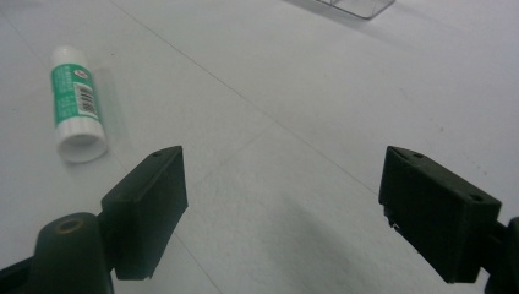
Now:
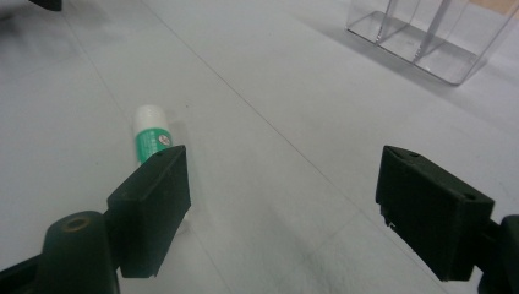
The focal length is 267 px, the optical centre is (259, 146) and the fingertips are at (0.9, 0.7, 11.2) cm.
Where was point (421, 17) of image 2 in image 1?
out of view
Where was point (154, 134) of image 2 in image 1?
[69, 68]
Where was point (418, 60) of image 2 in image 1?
[336, 2]
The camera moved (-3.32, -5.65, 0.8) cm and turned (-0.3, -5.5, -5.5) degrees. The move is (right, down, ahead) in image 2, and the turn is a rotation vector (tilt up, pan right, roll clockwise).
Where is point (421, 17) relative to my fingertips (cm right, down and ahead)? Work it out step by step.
Same point in image 1: out of view, so can't triangulate
Estimated depth: about 21.7 cm
Right of the camera: about 13.4 cm
Down from the camera: about -10.6 cm
Offset = (right, down, depth) - fingertips = (13.4, -10.6, 21.7) - (0.9, 0.7, 11.2) = (12.5, -11.3, 10.5) cm
Is that point where the fingertips would close? no
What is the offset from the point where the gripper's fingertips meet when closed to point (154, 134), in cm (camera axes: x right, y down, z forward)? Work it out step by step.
Same point in image 1: (69, 68)
Lens distortion: small
Without the rotation = (69, 68) rotated by (0.3, 5.5, 5.5) degrees = (113, 55)
Shift in y = 55 - 134 = -79 px
Pixels from centre = 55 - 146 = -91 px
Depth = (focal length * move down - pixels from centre * move ahead) / shift = (267 * (-5.65) - (-91) * 0.8) / (-79) = (-1508.55 - (-72.8)) / (-79) = -1435.75 / (-79) = 18.2 cm
Right of the camera = (x - centre x) * depth / focal length = (154 - 259) * 18.2 / 267 = -7.2 cm
Down from the camera = (y - centre y) * depth / focal length = (134 - 146) * 18.2 / 267 = -0.8 cm
Offset = (right, down, depth) - fingertips = (-7.2, -0.8, 18.2) - (0.9, 0.7, 11.2) = (-8.1, -1.5, 7.0) cm
Is that point where the fingertips would close? no
